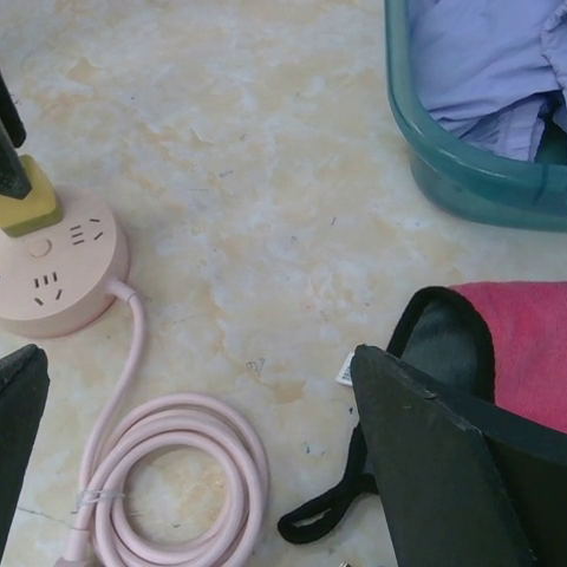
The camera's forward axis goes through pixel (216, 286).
**Question:** Starting at the gripper's fingertips, how far do you go along each camera axis (x right, y down, z forward) to get to the socket? Answer in cm as x, y, z.
**Answer:** (-11.1, -2.9, 18.6)

**Question:** State the position of the yellow plug relative to the fingertips of the gripper as x, y, z values in cm, with the camera axes being x right, y down, z forward.
**Answer:** (-12.4, -6.8, 18.8)

